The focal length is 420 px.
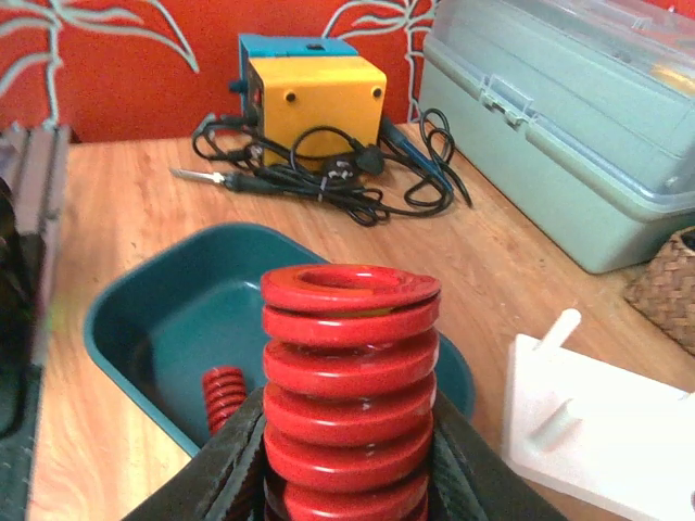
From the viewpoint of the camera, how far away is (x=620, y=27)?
0.405m

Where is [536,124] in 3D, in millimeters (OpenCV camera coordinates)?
(216, -150, 468)

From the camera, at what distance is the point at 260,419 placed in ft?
0.245

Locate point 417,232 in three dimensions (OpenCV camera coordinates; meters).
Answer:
(0.084, -0.029, 0.483)

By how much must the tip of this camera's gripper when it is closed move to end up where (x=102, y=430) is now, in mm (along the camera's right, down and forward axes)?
(-165, 84, 188)

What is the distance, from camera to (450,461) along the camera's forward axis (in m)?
0.062

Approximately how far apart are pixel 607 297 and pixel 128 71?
627 mm

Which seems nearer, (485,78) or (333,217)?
(333,217)

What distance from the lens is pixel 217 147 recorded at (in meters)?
0.555

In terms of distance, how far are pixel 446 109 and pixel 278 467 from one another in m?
0.634

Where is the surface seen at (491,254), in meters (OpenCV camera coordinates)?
(0.165, -0.004, 0.471)

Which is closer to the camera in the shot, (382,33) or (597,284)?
(597,284)

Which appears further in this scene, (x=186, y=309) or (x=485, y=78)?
(x=485, y=78)

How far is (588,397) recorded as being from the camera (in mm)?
336

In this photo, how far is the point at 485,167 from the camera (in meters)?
0.574

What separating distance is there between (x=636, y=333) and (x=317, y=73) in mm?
431

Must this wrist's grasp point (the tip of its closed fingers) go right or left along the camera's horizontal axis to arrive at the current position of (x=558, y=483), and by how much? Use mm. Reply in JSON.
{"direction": "right", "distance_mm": 148}

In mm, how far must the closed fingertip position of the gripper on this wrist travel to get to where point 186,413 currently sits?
243

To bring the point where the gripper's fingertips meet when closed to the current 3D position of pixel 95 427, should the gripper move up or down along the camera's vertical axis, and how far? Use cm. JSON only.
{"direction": "down", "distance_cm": 8.2}

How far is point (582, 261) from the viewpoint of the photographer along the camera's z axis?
465 millimetres

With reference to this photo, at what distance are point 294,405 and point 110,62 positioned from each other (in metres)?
0.597

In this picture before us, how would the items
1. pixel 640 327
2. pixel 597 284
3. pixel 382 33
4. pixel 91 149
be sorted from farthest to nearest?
pixel 382 33 > pixel 91 149 > pixel 597 284 > pixel 640 327

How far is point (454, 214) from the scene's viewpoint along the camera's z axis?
517 millimetres

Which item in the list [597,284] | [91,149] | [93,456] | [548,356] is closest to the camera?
[93,456]

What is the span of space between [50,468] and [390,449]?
0.298 meters

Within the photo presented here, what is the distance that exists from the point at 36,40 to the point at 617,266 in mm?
698

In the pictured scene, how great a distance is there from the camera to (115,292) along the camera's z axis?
0.292 metres
